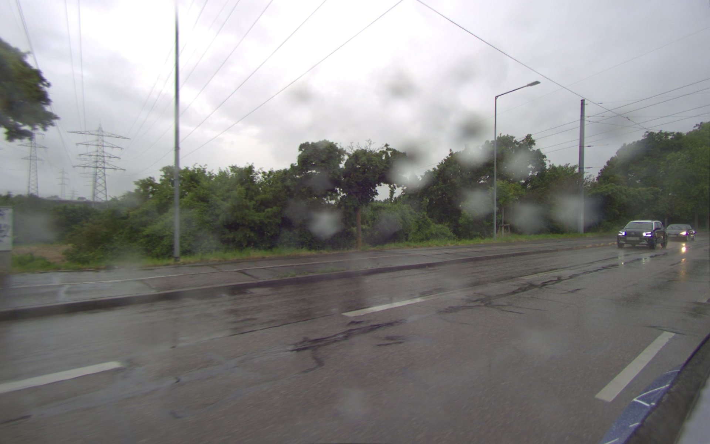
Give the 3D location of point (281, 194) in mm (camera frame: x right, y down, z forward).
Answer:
(-2821, -918, 15180)

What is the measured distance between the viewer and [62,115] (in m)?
8.93

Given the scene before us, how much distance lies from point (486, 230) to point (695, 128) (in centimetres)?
6905

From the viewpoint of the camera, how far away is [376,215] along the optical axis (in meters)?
20.7

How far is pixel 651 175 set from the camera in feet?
202

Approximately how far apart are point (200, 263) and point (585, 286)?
973 cm

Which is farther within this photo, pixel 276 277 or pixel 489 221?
pixel 489 221

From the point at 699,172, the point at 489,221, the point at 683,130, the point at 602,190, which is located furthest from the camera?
the point at 683,130

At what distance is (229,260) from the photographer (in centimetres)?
1082

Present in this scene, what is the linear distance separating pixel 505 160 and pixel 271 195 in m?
20.8

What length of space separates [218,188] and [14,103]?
7.50 metres

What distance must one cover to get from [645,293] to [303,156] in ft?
34.3

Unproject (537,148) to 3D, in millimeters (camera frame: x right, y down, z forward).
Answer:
(17143, -6131, 33603)

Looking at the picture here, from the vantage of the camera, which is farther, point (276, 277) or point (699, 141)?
point (699, 141)

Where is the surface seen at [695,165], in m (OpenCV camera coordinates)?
(48.81, -7.06, 51.92)

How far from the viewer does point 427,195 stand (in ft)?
95.9

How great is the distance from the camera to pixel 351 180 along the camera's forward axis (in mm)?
14836

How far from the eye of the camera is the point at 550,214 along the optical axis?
3559cm

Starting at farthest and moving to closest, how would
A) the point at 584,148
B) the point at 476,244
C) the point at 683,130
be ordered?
1. the point at 683,130
2. the point at 584,148
3. the point at 476,244

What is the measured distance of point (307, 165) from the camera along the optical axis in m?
13.6

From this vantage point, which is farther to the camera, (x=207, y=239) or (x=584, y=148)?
(x=584, y=148)

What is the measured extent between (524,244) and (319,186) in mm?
12245

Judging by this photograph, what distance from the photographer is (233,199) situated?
12681 millimetres
